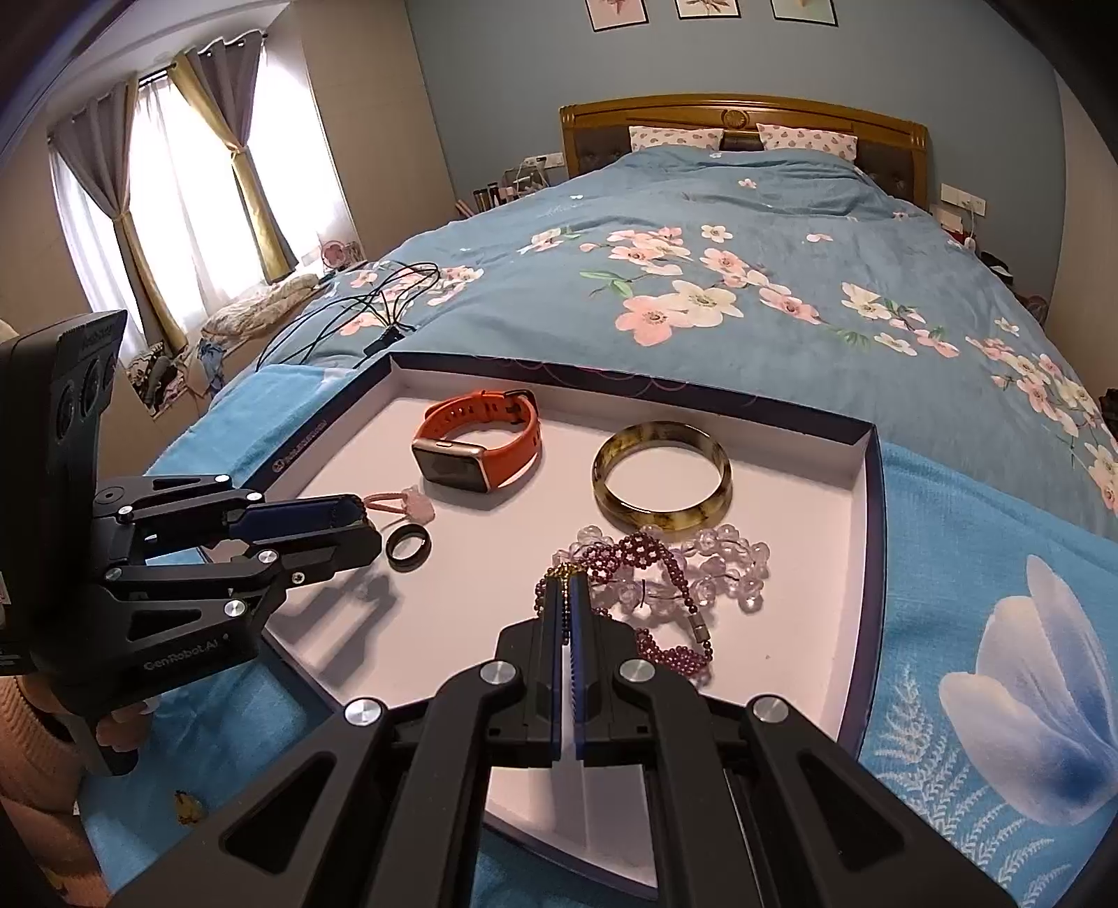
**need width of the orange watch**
6.3 cm

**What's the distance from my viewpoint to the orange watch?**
19.6 cm

